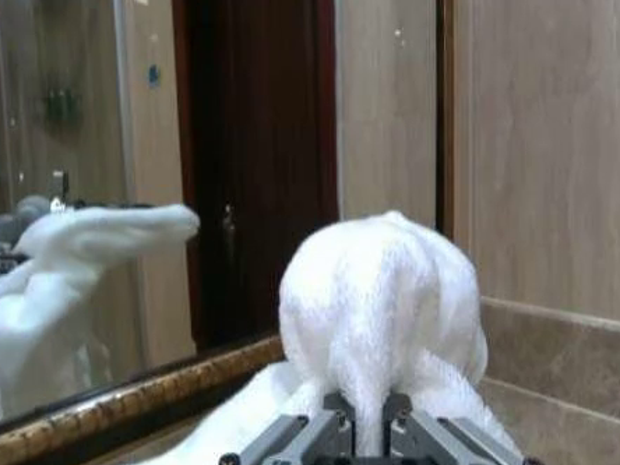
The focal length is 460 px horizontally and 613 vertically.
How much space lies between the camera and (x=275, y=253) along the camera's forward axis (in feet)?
4.89

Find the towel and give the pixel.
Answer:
(380, 309)

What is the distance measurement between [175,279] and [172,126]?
1.374 ft

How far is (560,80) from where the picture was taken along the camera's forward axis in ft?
2.46

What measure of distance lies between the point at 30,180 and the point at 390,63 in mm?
1918

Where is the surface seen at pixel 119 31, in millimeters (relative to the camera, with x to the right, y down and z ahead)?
(-747, -592, 1875)

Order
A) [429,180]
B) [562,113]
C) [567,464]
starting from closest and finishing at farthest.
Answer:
1. [567,464]
2. [562,113]
3. [429,180]

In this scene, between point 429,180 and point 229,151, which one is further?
point 229,151

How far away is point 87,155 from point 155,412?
6.777 ft

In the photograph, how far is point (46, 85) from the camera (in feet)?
7.51

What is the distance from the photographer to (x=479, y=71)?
2.807ft

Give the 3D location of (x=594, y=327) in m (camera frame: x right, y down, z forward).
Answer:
(0.468, 0.117, 0.715)

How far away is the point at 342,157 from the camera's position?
111.5 centimetres

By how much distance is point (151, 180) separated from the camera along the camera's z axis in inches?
71.27

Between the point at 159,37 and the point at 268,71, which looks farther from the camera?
the point at 159,37

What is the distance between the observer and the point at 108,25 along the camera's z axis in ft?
6.43

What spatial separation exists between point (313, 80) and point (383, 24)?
301mm

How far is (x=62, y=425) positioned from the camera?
0.40 m
